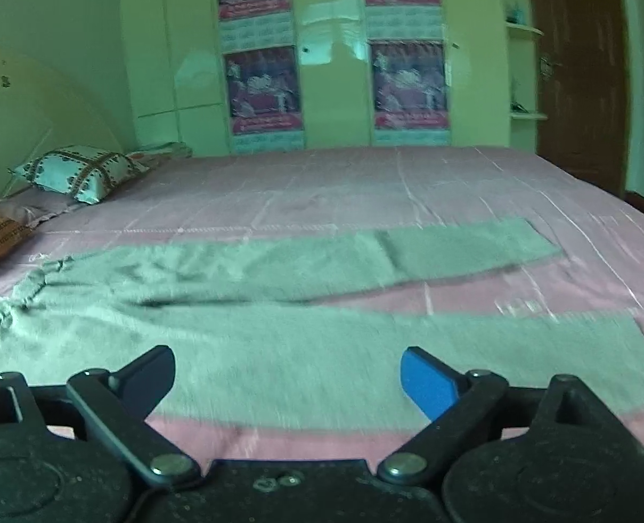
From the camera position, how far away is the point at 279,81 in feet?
6.05

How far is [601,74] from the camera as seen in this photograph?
188.5cm

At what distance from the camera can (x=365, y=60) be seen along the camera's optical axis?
1.76 meters

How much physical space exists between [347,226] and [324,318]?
28.7cm

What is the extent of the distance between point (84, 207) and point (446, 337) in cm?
103.0

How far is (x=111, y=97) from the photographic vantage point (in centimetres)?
175.4

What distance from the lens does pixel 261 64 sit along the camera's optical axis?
1.82m

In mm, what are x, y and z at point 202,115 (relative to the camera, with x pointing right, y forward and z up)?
(-624, 1949, 780)

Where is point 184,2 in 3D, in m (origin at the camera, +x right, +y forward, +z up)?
(-0.705, 1.702, 1.384)

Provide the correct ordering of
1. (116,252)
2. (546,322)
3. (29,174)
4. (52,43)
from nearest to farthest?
(546,322) < (116,252) < (29,174) < (52,43)

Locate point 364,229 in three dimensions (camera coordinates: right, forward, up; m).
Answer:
(0.071, 0.660, 0.054)

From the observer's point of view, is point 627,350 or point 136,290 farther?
point 136,290

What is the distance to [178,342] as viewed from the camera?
393mm

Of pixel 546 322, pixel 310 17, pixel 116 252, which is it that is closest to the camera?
pixel 546 322

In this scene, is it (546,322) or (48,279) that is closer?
(546,322)

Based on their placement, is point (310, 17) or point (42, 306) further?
point (310, 17)

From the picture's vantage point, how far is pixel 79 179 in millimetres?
1024

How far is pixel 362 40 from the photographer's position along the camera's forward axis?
5.649ft

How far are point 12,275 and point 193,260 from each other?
406mm

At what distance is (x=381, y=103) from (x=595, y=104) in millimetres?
1500

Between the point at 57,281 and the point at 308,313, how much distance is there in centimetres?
42.4

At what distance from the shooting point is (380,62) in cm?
175.8

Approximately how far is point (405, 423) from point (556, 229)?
50.1 centimetres
